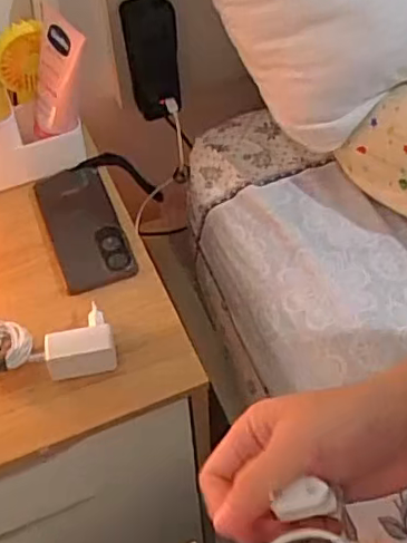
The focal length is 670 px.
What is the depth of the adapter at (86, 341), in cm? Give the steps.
Edges: (94, 302), (94, 375)
Real size parallel to the image plane ≈ 6.8 cm
Apparent size = 375 − 302 = 73 px
Depth = focal length × real size ÷ apparent size = 670 × 6.8 ÷ 73 = 62.4 cm
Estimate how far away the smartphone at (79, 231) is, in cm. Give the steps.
Edges: (63, 171), (105, 285)
Real size parallel to the image plane ≈ 13.3 cm
Apparent size = √((105 − 63)² + (285 − 171)²) = 121 px
Depth = focal length × real size ÷ apparent size = 670 × 13.3 ÷ 121 = 73.6 cm
